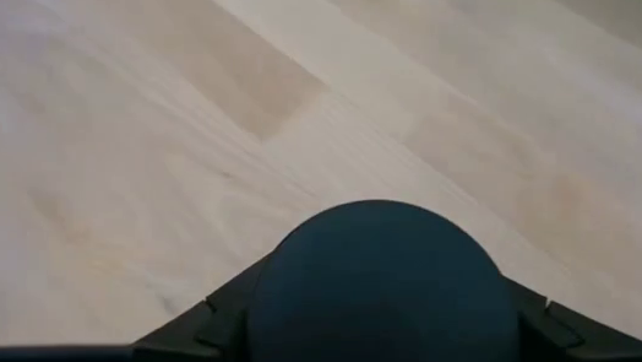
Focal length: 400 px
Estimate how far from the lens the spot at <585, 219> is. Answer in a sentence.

The spot at <585, 219> has a depth from the camera of 7.7 inches.

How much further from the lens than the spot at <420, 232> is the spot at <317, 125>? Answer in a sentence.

The range offset of the spot at <317, 125> beyond the spot at <420, 232> is 5.5 inches.

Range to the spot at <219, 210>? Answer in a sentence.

Seen from the camera, the spot at <219, 210> lies at a depth of 7.3 inches.

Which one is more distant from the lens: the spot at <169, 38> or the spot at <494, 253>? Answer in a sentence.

In terms of distance to the camera, between the spot at <169, 38> and the spot at <494, 253> the larger belongs to the spot at <169, 38>.

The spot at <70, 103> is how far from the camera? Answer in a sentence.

The picture puts the spot at <70, 103> at a depth of 8.1 inches.

